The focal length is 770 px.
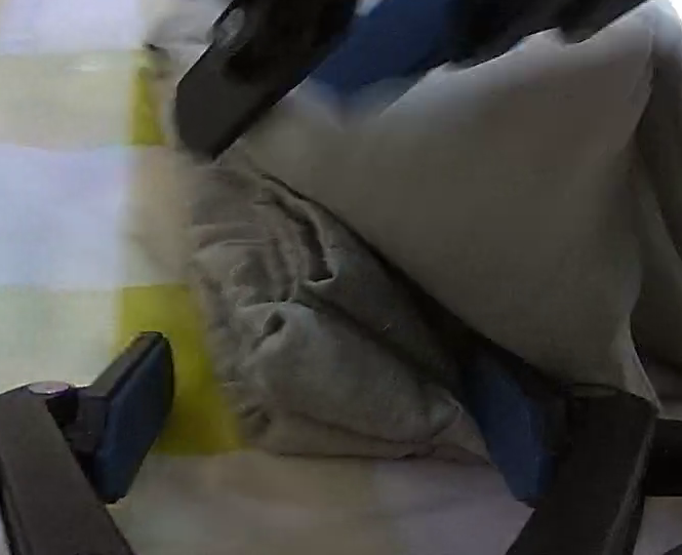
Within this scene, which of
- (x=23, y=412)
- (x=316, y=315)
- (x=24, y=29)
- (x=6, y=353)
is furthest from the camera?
(x=24, y=29)

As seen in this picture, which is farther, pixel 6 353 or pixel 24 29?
pixel 24 29

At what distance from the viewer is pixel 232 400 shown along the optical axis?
0.527ft

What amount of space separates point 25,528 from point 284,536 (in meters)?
0.082

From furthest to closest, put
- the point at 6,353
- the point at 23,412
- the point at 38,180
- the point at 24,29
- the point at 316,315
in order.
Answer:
1. the point at 24,29
2. the point at 38,180
3. the point at 6,353
4. the point at 316,315
5. the point at 23,412

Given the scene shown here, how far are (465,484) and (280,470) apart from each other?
38 millimetres

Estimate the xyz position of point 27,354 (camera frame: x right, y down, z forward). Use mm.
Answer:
(-77, 21, 177)

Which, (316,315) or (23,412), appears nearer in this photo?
(23,412)

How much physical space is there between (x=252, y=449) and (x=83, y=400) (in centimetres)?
5.5

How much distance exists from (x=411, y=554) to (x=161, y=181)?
13.5cm

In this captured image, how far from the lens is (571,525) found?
0.072 meters

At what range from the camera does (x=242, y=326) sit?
6.36 inches

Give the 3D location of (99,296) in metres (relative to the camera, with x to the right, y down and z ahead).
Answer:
(-0.063, 0.006, 0.193)

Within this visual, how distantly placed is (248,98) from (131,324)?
0.079 meters

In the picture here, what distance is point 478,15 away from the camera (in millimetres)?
142

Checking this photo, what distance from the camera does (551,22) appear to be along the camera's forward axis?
5.43 inches

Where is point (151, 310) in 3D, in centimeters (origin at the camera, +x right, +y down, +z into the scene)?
(-4.8, 0.9, 19.2)

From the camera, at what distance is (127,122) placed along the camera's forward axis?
24.2 centimetres

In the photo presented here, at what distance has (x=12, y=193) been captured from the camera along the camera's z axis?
0.215 m

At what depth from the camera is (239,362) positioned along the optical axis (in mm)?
160

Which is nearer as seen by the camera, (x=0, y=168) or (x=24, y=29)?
(x=0, y=168)

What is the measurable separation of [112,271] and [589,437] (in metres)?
0.144

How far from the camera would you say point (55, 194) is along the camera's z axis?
21.6 centimetres
